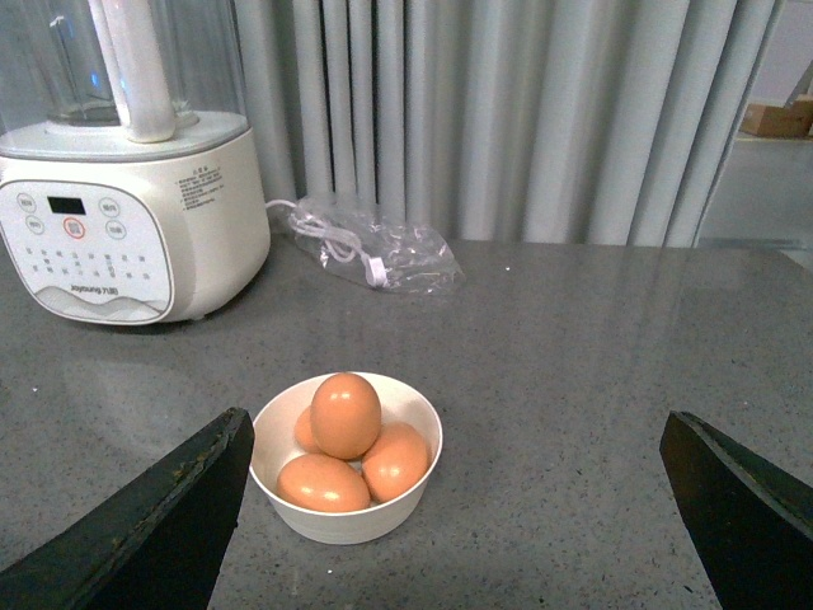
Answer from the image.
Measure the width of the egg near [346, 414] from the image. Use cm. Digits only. 4
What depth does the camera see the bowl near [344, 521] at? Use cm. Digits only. 27
